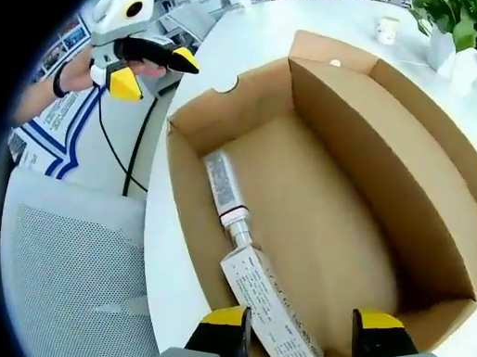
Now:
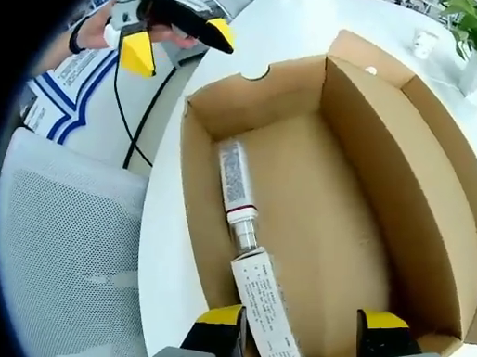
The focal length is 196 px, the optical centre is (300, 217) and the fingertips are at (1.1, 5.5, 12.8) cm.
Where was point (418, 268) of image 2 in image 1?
[415, 239]
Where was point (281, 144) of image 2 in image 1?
[263, 147]
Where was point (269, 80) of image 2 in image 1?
[240, 89]
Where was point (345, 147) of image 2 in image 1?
[325, 140]
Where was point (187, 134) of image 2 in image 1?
[174, 149]
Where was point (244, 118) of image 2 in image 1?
[224, 129]
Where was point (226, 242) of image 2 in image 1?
[224, 244]
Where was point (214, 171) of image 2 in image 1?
[204, 181]
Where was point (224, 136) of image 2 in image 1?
[209, 150]
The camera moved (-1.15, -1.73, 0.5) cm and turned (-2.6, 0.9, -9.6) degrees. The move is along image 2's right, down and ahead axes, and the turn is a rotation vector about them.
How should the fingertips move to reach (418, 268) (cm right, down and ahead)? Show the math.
Match in image 1: (415, 239)
Lens distortion: too large to triangulate
Depth ≈ 14.4 cm
Right of the camera ≈ 10.2 cm
Down from the camera ≈ 4.4 cm
Offset = (right, down, depth) - fingertips = (10.2, 4.4, 14.4) - (1.1, 5.5, 12.8) = (9.1, -1.1, 1.6) cm
Between the fingers? no
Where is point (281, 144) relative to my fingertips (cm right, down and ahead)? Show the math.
Match in image 1: (263, 147)
Lens distortion: small
With the camera's turn undone = (263, 147) rotated by (2.6, -0.9, 9.6) degrees = (272, 131)
Parallax in y = 131 - 144 = -13 px
Pixels from centre = 131 - 217 = -86 px
Depth = (focal length × move down - pixels from centre × move ahead) / parallax = (196 × (-1.73) - (-86) × 0.5) / (-13) = (-339.08 - (-43)) / (-13) = -296.08 / (-13) = 22.8 cm
Right of the camera ≈ -2.3 cm
Down from the camera ≈ -9.0 cm
Offset = (right, down, depth) - fingertips = (-2.3, -9.0, 22.8) - (1.1, 5.5, 12.8) = (-3.4, -14.5, 10.0) cm
Between the fingers? no
